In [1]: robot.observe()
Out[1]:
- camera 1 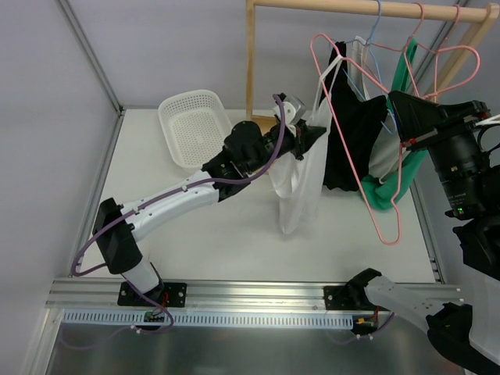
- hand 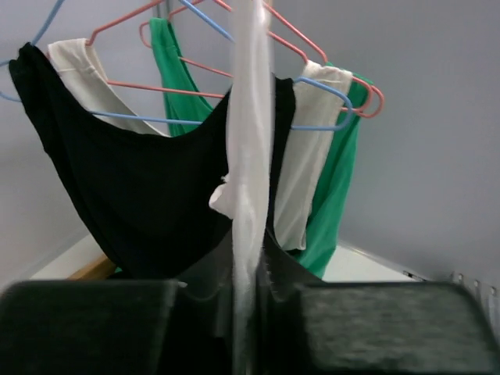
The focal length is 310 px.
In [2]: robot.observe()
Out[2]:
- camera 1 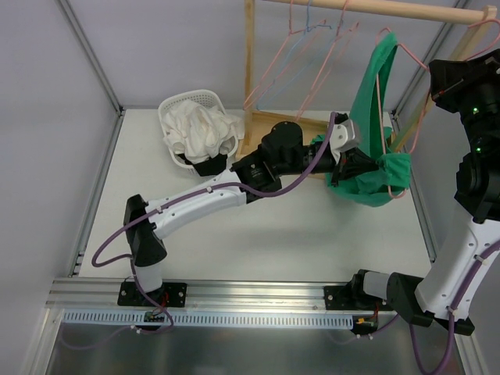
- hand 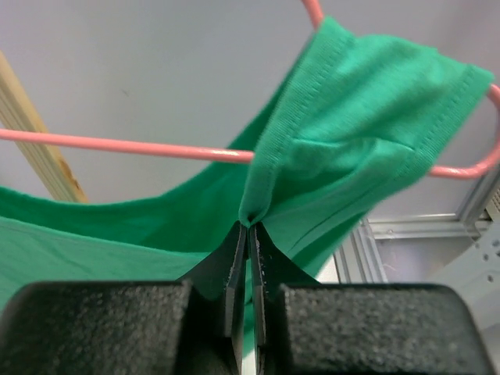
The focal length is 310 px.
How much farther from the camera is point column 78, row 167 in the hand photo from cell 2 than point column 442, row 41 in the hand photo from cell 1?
16.6 cm.
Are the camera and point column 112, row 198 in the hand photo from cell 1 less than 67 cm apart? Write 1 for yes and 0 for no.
1
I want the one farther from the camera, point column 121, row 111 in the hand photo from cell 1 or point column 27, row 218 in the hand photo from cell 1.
Point column 27, row 218 in the hand photo from cell 1.
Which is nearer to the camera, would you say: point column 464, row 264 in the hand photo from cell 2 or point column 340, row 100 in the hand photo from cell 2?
Point column 340, row 100 in the hand photo from cell 2.
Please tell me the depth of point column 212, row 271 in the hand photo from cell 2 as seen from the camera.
8.6 cm.
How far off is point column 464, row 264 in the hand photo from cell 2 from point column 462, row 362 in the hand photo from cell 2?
31.8 cm.
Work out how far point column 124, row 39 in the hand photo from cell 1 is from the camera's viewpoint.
59.4 cm.
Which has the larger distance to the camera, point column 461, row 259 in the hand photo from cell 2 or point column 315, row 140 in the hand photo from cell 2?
Point column 461, row 259 in the hand photo from cell 2.
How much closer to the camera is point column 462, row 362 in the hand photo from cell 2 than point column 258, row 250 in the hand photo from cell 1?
7.5 cm.
